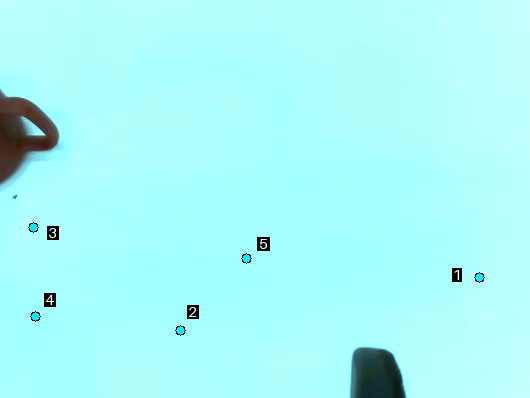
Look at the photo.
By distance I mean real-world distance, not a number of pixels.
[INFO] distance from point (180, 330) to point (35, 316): 11.7 centimetres
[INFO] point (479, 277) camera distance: 50.7 centimetres
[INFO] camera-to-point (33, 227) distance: 55.5 centimetres
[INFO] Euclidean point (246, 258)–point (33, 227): 18.6 centimetres
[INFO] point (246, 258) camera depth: 52.8 centimetres
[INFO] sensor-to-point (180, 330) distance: 49.9 centimetres
